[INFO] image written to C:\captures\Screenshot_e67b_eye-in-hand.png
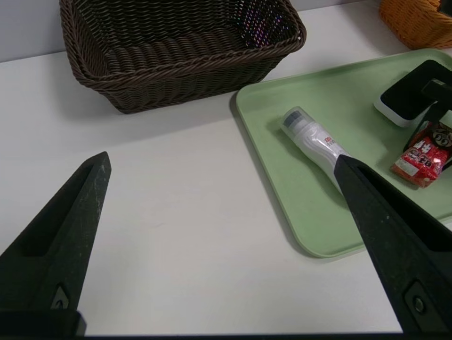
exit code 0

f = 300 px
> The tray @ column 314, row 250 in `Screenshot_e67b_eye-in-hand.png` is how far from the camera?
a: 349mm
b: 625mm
a: 349mm
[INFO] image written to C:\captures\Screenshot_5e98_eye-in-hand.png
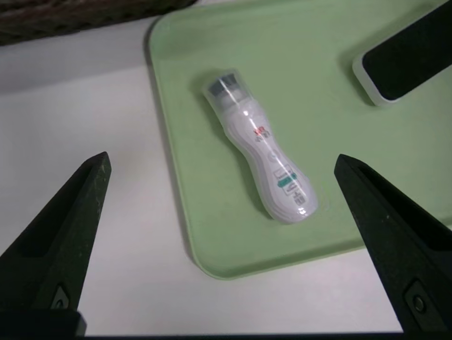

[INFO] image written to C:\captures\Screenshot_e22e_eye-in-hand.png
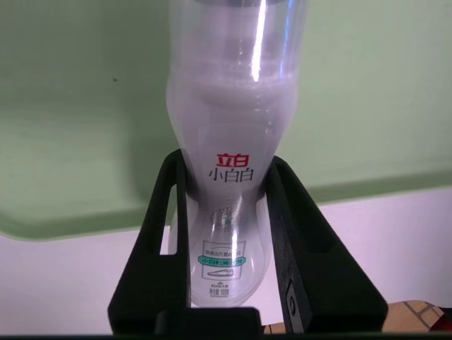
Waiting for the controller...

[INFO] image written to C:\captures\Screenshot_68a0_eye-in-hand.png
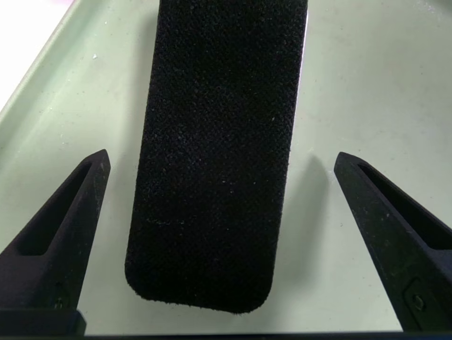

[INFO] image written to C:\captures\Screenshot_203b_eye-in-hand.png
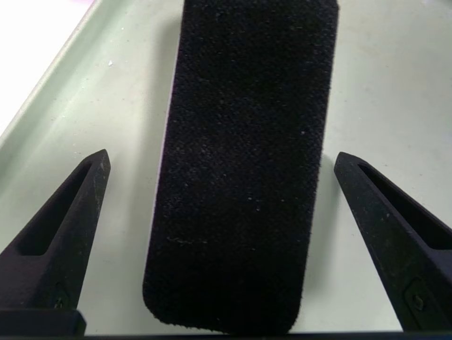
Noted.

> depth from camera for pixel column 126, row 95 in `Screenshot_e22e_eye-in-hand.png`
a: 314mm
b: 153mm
b: 153mm
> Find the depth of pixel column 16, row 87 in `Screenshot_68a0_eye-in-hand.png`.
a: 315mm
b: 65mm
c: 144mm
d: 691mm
c: 144mm
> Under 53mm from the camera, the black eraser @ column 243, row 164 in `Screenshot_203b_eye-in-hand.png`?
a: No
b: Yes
a: No
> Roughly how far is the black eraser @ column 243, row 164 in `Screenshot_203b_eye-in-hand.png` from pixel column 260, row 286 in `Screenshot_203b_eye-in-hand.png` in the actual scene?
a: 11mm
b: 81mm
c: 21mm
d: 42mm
d: 42mm
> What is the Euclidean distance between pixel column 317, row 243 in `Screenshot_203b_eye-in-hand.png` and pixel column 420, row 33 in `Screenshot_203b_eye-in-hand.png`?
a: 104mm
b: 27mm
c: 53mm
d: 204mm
a: 104mm
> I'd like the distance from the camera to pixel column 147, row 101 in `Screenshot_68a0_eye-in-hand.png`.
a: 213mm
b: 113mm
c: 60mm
b: 113mm
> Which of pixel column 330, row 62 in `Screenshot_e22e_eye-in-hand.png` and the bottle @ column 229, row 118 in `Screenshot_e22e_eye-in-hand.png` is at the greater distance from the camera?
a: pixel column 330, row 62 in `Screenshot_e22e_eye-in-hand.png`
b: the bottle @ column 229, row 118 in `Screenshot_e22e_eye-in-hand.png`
a: pixel column 330, row 62 in `Screenshot_e22e_eye-in-hand.png`
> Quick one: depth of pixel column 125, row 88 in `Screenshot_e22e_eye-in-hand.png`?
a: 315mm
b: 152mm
b: 152mm
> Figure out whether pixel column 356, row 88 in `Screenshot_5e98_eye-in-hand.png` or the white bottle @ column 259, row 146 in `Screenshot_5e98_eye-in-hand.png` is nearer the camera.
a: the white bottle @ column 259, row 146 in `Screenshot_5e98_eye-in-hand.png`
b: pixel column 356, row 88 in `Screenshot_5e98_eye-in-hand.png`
a: the white bottle @ column 259, row 146 in `Screenshot_5e98_eye-in-hand.png`
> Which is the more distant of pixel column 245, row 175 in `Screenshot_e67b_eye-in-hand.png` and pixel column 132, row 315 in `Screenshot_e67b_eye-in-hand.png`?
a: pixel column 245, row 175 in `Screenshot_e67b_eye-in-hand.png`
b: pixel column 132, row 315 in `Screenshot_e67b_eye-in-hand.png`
a: pixel column 245, row 175 in `Screenshot_e67b_eye-in-hand.png`
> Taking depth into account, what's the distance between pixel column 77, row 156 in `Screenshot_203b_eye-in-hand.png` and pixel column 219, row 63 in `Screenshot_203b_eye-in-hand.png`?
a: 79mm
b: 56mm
a: 79mm
